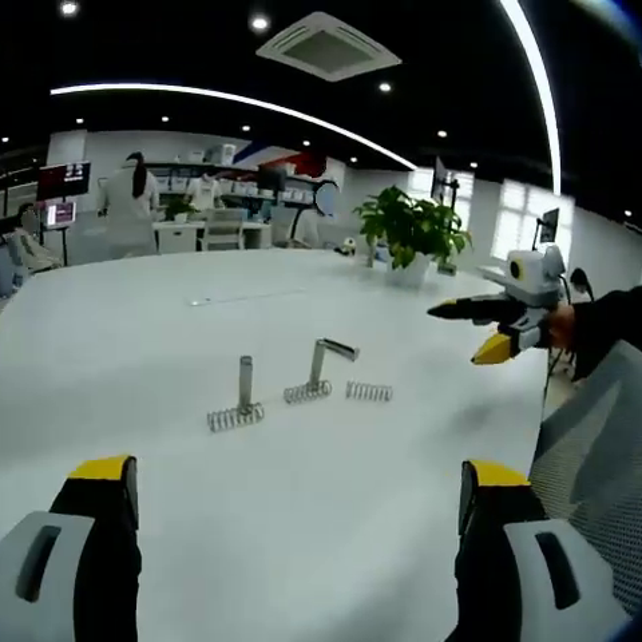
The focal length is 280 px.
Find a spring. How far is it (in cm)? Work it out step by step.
Position in the image: (309, 391)
Endpoints: (283, 396), (331, 387)
Span in the image = sqrt((331 - 283)**2 + (396 - 387)**2) = 49 px
Real span ~ 5.6 cm
Depth = focal length * real span / span in the image = 280 * 5.6 / 49 = 32.0 cm
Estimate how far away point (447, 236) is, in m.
0.79
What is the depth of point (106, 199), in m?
1.73
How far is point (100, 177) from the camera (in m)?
3.62
